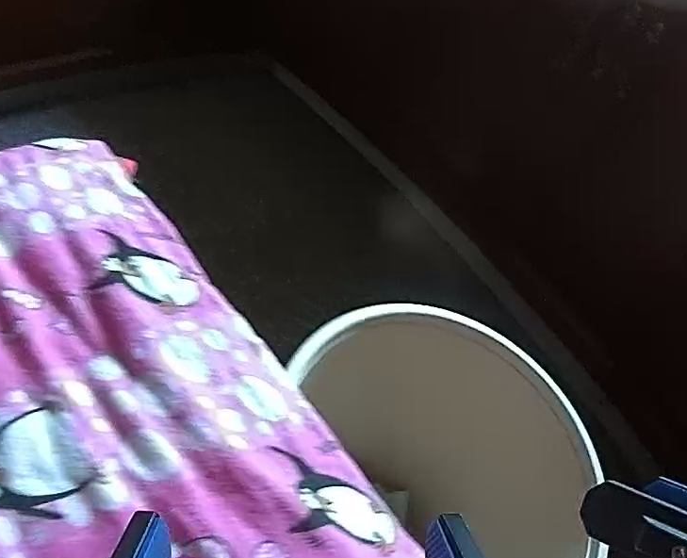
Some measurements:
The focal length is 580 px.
> What's the camera's distance to point column 566, row 117 (centimeters)? Leave out the unit.
97.8
> For this image, is the camera closer to point column 314, row 303 or not, when compared with point column 414, row 434? (Y/N)
N.
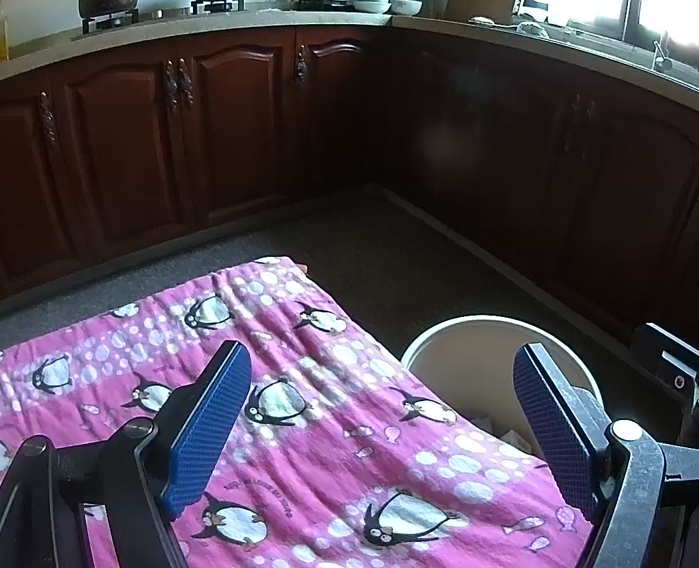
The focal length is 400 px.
> What's the camera's distance to point column 533, row 86 (centimeters)? Leave out the unit.
94.1
> For this image, is the camera closer to point column 405, row 171 or not, when compared with point column 372, row 29? (Y/N)
N.
